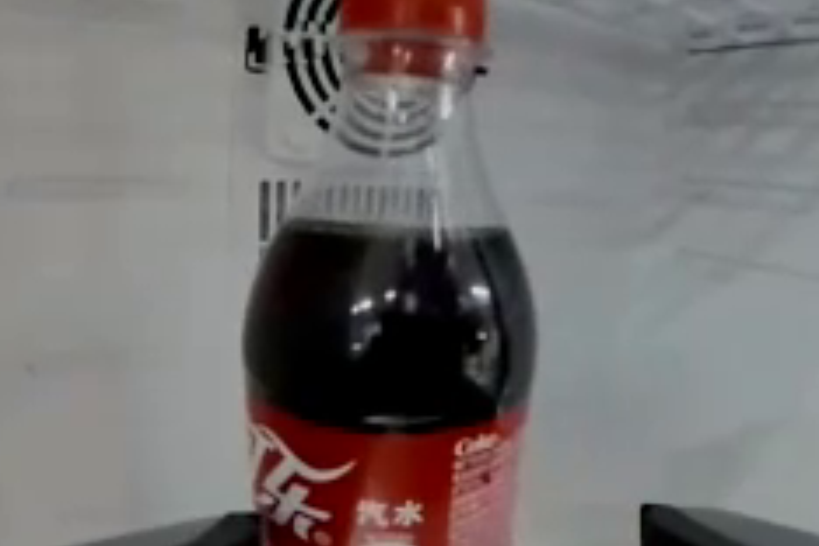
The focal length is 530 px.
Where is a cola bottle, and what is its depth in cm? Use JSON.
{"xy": [386, 323], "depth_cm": 7.9}
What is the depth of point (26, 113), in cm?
13.5
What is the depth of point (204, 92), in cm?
16.6
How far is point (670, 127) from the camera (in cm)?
29.2
